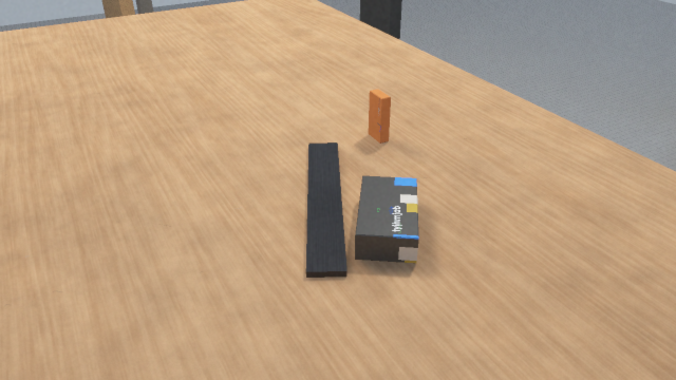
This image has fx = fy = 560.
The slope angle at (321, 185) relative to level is 0 deg.
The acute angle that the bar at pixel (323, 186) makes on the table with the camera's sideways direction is 88 deg.
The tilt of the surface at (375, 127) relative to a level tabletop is 90 deg.
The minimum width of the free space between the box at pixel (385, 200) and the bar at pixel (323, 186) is 0.3 in.
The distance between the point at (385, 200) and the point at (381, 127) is 6.5 in.
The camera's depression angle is 32 deg.
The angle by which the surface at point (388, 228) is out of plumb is 90 deg.
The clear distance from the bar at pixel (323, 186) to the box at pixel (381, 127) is 1.9 in.
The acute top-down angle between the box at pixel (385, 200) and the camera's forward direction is 6 deg.
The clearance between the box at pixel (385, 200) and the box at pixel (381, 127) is 4.8 in.
